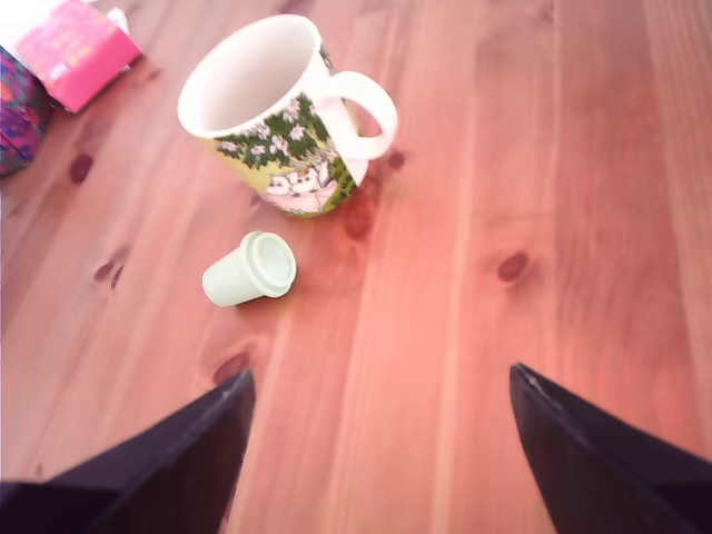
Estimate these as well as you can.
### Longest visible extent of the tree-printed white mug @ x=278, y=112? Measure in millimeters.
107 mm end to end.

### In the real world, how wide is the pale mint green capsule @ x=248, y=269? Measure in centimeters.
That'd be about 3.3 cm.

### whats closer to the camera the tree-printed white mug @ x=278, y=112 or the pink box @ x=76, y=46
The tree-printed white mug is in front.

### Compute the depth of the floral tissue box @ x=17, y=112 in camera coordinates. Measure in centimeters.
The camera is 47.2 cm from the floral tissue box @ x=17, y=112.

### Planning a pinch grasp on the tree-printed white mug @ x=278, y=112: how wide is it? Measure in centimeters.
Approximately 7.2 cm.

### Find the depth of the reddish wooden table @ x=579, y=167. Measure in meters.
About 0.242 m from the camera.

